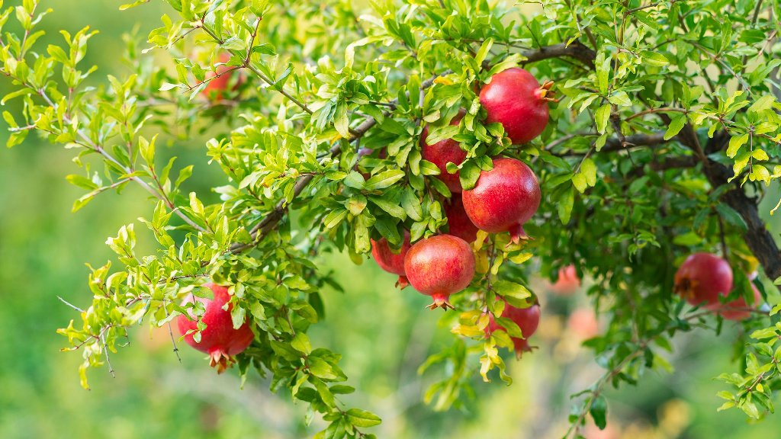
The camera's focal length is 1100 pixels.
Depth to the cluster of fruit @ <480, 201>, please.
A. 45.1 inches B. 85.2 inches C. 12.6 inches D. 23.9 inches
A
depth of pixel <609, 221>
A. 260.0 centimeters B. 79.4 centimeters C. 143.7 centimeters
C
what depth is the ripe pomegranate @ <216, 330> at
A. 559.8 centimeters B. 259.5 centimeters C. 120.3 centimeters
C
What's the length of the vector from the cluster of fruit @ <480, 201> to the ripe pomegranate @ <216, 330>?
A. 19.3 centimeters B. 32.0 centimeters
B
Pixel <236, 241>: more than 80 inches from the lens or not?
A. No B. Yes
A
